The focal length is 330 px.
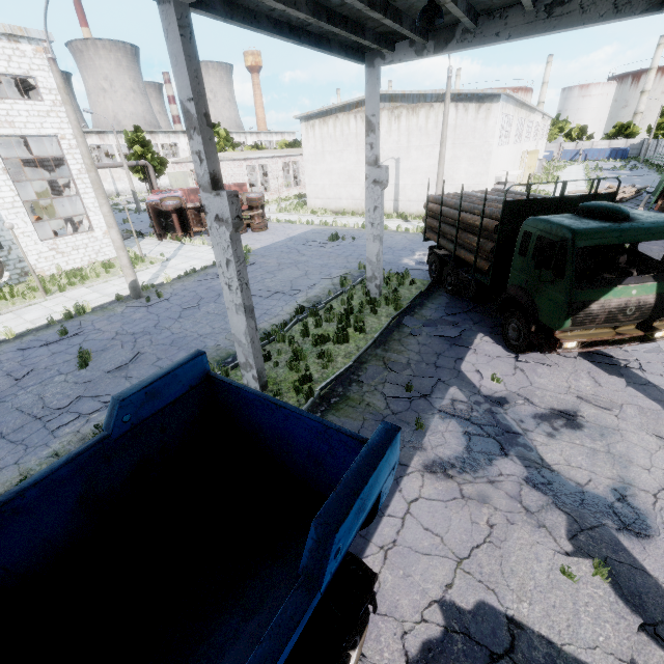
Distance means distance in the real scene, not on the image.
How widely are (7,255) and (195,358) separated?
68.2ft

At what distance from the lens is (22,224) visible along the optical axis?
17672 millimetres

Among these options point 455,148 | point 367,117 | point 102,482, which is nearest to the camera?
point 102,482

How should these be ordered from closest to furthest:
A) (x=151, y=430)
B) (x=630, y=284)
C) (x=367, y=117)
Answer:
1. (x=151, y=430)
2. (x=630, y=284)
3. (x=367, y=117)

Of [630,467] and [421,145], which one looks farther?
[421,145]

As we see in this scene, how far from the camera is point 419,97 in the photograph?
24.0 m

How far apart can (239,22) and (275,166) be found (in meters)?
38.1

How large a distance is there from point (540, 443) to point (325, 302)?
8.62 meters

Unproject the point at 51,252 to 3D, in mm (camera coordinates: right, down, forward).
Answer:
(-16035, -4535, 18969)

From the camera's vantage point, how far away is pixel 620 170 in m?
51.3

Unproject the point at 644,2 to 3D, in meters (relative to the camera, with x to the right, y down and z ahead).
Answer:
(6.55, -6.90, 6.95)

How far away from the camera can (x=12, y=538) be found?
9.59 feet

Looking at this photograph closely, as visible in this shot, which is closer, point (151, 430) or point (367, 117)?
point (151, 430)

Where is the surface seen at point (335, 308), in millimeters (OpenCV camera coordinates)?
(130, -838, 11914)

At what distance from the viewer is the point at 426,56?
9.41 m

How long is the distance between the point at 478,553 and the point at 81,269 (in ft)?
74.0

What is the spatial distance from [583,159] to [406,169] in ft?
231

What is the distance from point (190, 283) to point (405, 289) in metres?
10.4

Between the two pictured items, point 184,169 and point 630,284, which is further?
point 184,169

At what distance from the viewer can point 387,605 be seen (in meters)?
4.52

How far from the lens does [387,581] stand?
4.77 metres

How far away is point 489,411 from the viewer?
7633 millimetres

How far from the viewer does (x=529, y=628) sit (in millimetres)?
4230
